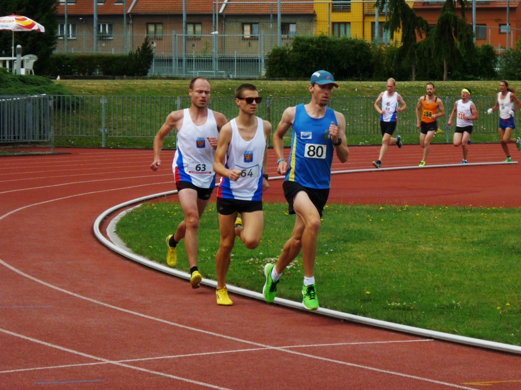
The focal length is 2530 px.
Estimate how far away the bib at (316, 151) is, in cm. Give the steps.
Opposite edges: (304, 150), (326, 152)
Real size ≈ 15.8 cm
Apparent size = sqrt((326 - 304)^2 + (152 - 150)^2) = 22 px
Distance = focal length * real size / apparent size = 2530 * 15.8 / 22 = 1817.0 cm
